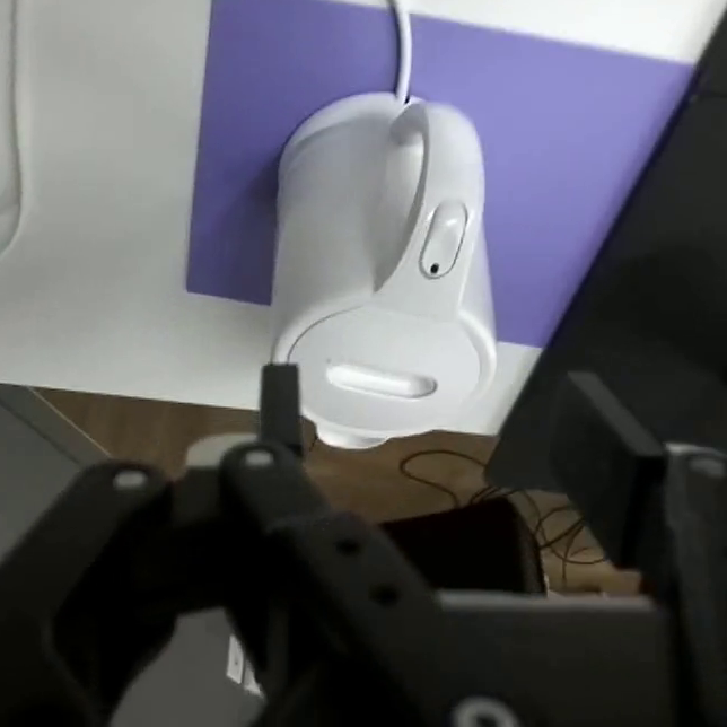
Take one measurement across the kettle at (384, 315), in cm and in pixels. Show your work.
Real span ≈ 21.6 cm
Endpoints: (384, 94), (384, 440)
Apparent span = 440 - 94 = 346 px
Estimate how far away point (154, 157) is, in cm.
57.5
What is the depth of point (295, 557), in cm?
9.4
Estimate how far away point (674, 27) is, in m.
0.481
